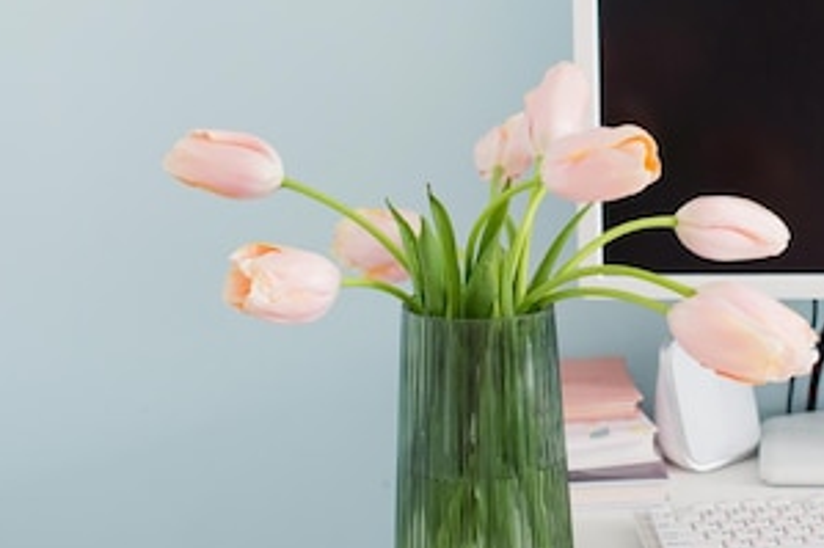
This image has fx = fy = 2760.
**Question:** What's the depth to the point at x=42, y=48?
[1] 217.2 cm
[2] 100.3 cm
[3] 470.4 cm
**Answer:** 1

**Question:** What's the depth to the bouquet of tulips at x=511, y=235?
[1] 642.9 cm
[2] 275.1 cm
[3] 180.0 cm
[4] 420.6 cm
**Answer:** 3

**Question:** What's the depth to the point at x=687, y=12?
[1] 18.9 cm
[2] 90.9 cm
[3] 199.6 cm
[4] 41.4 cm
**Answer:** 3

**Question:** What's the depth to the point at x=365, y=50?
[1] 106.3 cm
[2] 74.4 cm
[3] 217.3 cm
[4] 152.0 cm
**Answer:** 3

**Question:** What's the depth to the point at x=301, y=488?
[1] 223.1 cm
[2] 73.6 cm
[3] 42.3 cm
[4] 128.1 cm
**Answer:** 1

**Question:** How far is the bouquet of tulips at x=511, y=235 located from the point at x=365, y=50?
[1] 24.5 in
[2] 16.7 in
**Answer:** 2

